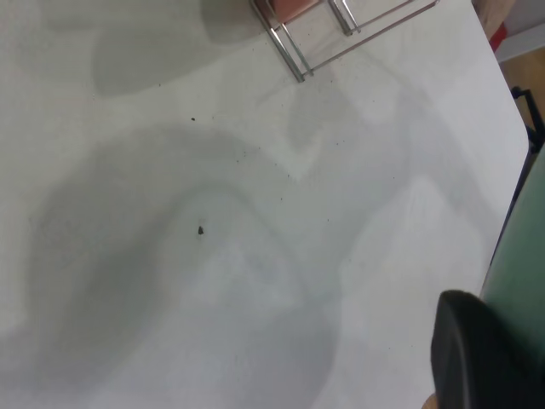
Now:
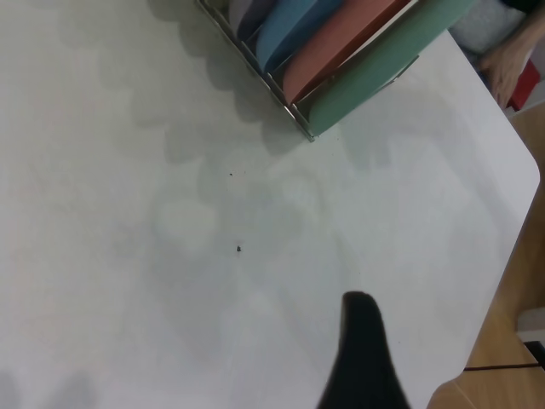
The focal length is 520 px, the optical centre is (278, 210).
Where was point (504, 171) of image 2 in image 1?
[498, 136]
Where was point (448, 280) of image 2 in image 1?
[441, 267]
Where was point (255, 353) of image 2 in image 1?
[216, 381]
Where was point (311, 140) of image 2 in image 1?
[300, 78]
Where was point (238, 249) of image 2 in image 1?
[200, 231]
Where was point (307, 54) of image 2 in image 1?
out of view
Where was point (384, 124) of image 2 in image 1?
[384, 67]
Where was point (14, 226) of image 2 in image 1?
out of view
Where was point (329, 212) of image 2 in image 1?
[318, 179]
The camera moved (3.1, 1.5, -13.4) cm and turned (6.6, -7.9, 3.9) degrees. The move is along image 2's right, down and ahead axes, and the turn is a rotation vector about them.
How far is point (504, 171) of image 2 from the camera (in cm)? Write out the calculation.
In image 1: (498, 136)
Lens distortion: small
With the camera's turn undone = (498, 136) rotated by (-6.6, 7.9, -3.9) degrees = (581, 175)
Disparity in x = 581 − 504 = 77 px
Pixels from centre = 581 − 278 = 303 px
Depth = (focal length × move right − pixels from centre × move ahead) / disparity = (520 × 3.1 − 303 × (-13.4)) / 77 = (1612 − (-4060.2)) / 77 = 5672.2 / 77 = 73.7 cm
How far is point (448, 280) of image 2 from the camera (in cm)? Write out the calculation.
In image 1: (441, 267)
Lens distortion: small
With the camera's turn undone = (441, 267) rotated by (-6.6, 7.9, -3.9) degrees = (534, 319)
Disparity in x = 534 − 448 = 86 px
Pixels from centre = 534 − 278 = 256 px
Depth = (focal length × move right − pixels from centre × move ahead) / disparity = (520 × 3.1 − 256 × (-13.4)) / 86 = (1612 − (-3430.4)) / 86 = 5042.4 / 86 = 58.6 cm
